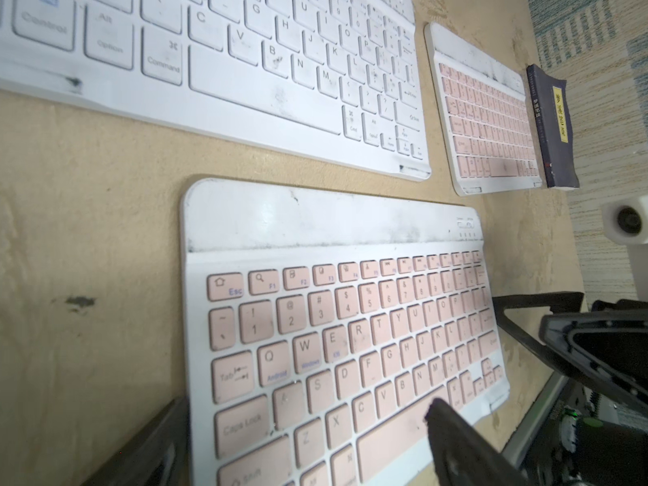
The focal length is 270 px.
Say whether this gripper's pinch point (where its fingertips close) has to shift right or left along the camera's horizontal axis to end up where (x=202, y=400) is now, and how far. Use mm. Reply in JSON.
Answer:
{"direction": "left", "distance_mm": 38}

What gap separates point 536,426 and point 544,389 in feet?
0.180

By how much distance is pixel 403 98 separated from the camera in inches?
6.89

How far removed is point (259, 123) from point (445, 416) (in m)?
0.119

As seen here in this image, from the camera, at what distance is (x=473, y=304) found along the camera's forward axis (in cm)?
20.8

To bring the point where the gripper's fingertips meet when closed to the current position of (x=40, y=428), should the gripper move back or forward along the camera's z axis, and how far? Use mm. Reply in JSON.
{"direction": "back", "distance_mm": 26}

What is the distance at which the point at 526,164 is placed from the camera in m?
0.319

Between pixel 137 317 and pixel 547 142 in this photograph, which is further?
pixel 547 142

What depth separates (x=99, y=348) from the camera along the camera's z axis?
0.078 m

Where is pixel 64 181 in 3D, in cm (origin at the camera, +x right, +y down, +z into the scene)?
(-7.6, -1.7, 7.6)

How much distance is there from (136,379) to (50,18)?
0.104 m

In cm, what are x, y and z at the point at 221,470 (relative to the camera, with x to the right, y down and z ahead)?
(-3.6, 7.4, 9.5)

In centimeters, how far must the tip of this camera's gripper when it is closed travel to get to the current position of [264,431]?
2.9

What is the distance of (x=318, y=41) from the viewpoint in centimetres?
13.4

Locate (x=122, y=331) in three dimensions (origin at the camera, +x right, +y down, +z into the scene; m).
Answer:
(-0.062, 0.025, 0.081)

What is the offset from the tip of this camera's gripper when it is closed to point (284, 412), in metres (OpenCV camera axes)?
(-0.012, 0.016, 0.014)

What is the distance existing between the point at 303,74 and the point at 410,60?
0.330 feet

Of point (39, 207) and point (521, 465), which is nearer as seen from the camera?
point (39, 207)

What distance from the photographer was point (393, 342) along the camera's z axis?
151 millimetres

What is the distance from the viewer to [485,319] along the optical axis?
218 millimetres

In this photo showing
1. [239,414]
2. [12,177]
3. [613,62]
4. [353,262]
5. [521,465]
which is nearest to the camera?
[12,177]

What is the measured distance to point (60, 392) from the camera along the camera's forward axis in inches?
2.86

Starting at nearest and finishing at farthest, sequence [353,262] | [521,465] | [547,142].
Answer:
[353,262] → [521,465] → [547,142]

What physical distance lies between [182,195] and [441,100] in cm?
20.3

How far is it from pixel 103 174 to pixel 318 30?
11.8 cm

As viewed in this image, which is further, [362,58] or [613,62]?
[613,62]

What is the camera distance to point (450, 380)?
0.181 metres
